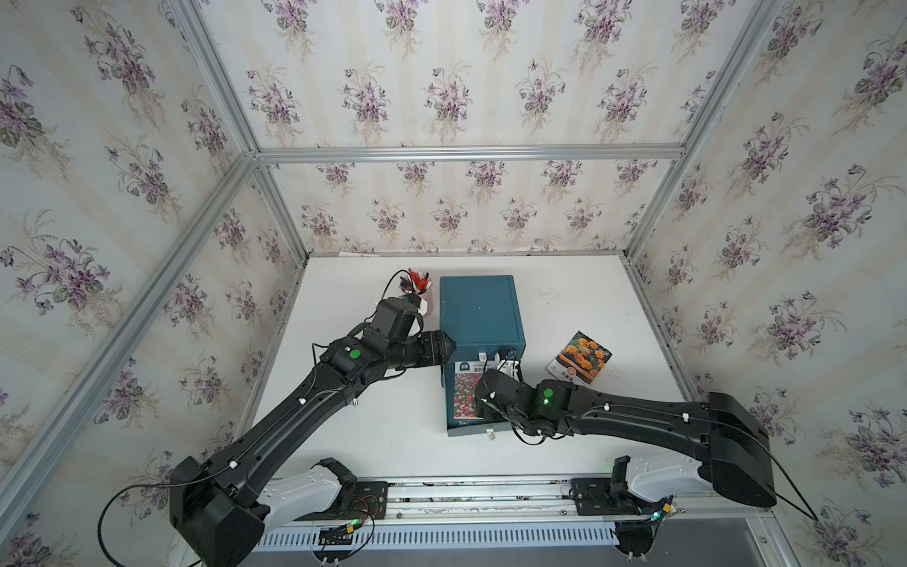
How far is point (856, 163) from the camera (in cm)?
59.2
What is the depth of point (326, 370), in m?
0.498
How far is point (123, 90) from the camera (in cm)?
60.2
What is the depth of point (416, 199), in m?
1.104
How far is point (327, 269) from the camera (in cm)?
122.6
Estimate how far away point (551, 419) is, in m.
0.535
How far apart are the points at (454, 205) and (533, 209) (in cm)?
26.0
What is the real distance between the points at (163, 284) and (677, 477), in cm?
93.5
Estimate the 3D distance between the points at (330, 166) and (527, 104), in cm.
57.8
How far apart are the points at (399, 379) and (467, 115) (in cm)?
69.7
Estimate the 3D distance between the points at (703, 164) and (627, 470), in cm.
80.9
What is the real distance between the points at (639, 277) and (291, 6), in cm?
125.3
